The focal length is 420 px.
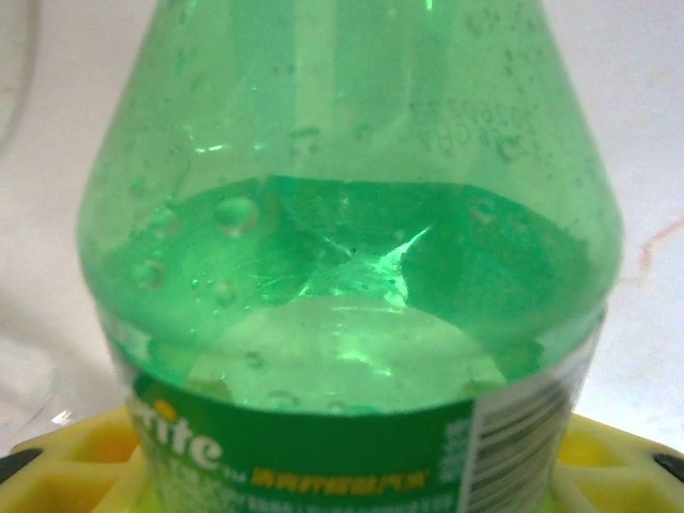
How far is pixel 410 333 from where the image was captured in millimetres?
150

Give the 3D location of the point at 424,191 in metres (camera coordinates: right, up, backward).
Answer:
(0.028, 0.021, -0.136)

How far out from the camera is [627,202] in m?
0.127

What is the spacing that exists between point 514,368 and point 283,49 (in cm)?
12.9

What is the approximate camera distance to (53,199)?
0.158 m

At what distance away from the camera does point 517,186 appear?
131mm

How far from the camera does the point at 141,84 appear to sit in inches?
5.31

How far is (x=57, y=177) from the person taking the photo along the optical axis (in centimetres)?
15.4

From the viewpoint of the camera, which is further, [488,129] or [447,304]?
[447,304]

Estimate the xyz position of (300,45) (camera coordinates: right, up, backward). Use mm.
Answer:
(-12, 63, -125)

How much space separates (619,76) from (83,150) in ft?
0.564

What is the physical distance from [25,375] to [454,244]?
20.5 cm

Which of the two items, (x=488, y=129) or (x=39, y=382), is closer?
(x=488, y=129)

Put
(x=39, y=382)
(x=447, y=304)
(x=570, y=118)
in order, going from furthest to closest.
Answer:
(x=39, y=382) → (x=447, y=304) → (x=570, y=118)

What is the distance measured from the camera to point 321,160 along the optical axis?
0.448ft

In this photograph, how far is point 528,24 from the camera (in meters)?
0.113

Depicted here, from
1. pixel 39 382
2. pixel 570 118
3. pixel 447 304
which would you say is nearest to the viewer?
pixel 570 118

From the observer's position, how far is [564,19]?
0.367 feet

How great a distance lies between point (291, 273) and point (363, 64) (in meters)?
0.073

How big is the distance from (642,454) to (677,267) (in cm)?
9.5

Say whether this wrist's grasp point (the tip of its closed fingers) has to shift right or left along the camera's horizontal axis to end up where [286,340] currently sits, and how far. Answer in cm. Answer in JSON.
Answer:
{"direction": "left", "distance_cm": 2.1}

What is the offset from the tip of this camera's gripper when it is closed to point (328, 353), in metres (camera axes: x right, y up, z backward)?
(-0.005, -0.001, -0.059)

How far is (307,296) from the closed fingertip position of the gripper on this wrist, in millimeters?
64

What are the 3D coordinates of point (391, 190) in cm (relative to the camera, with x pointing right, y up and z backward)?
(1.7, 2.2, -13.7)

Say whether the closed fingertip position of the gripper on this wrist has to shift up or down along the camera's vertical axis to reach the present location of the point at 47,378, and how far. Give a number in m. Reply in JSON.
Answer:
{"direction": "down", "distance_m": 0.024}

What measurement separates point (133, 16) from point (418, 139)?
96 mm
